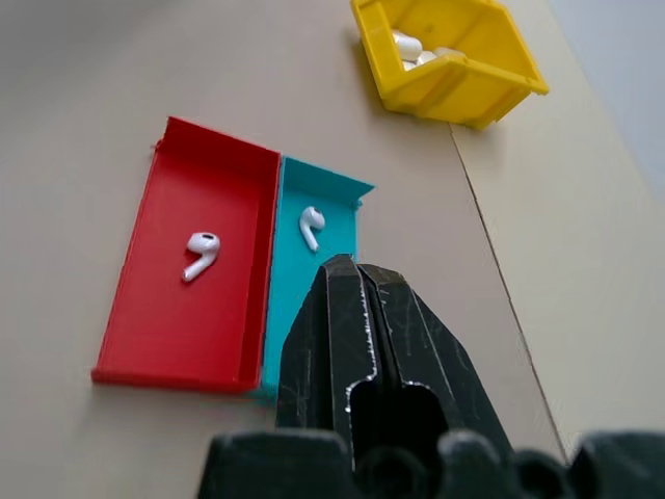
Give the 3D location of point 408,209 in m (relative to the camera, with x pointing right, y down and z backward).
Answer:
(0.069, -0.033, -0.354)

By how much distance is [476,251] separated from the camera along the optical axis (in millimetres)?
373

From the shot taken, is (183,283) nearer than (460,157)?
Yes

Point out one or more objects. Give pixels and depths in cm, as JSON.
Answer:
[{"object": "earbuds", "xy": [209, 245], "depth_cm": 23.7}]

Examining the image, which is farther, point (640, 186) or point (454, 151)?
point (640, 186)

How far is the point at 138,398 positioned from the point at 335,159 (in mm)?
226

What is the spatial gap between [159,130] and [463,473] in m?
0.280

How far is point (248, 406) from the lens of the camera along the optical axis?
22.2 centimetres

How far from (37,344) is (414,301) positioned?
195 mm

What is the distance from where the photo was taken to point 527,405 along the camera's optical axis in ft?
1.042

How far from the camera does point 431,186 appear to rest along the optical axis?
38.4 centimetres

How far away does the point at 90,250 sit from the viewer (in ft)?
0.723

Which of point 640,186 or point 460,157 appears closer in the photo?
point 460,157

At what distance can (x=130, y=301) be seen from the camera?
0.214 m

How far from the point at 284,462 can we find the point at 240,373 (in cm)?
18.9

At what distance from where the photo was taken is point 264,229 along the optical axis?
0.256m

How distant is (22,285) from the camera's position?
198 mm

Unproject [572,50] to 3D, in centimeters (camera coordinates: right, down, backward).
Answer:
(42.4, -34.4, -70.9)
